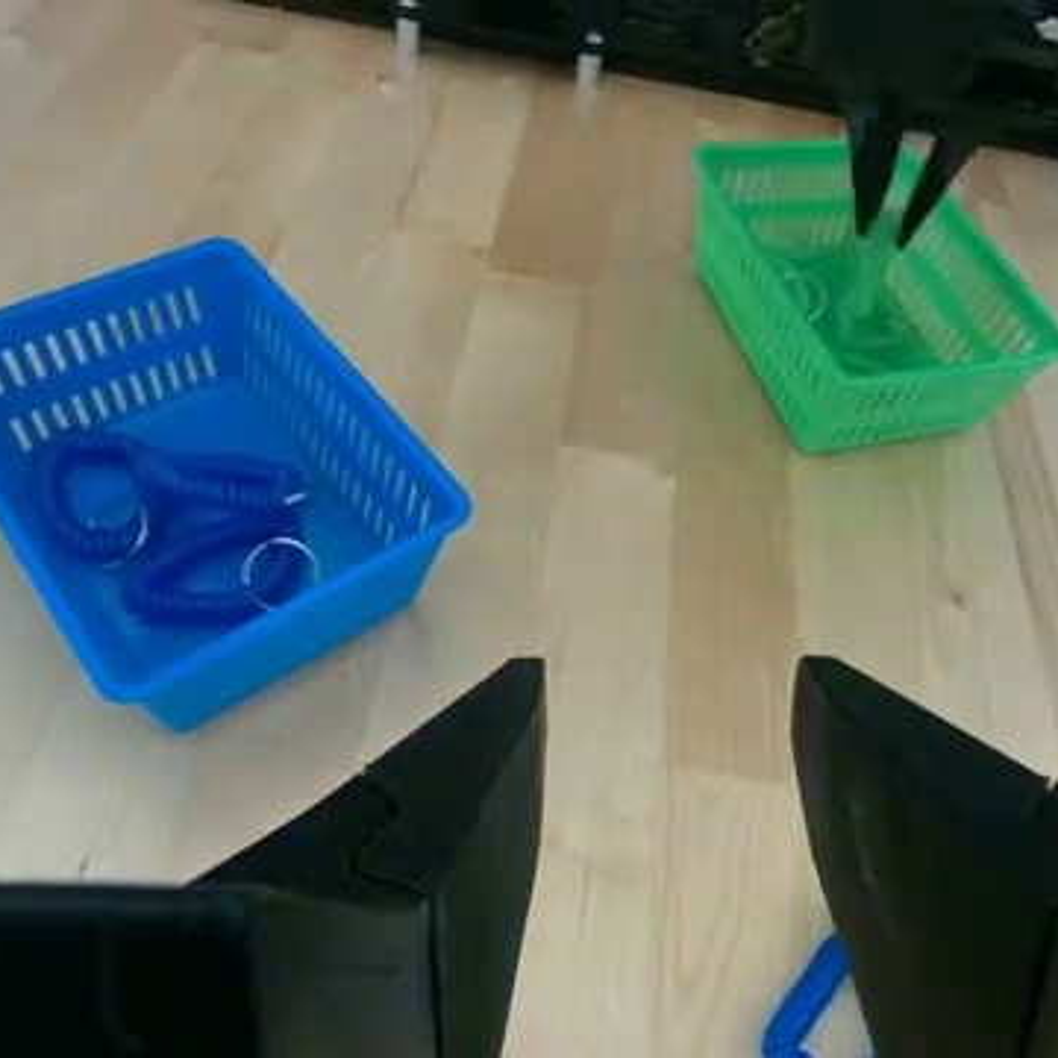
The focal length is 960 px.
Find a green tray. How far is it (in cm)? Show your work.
Location: (897, 339)
Endpoints: (741, 342), (966, 212)
Span in pixels = sqrt((966 - 741)^2 + (342 - 212)^2) = 260 px
Real span: about 12.4 cm
Distance = focal length * real span / span in pixels = 960 * 12.4 / 260 = 45.8 cm
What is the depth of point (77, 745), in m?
0.295
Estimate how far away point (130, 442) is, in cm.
35.1
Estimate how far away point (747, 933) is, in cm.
28.9
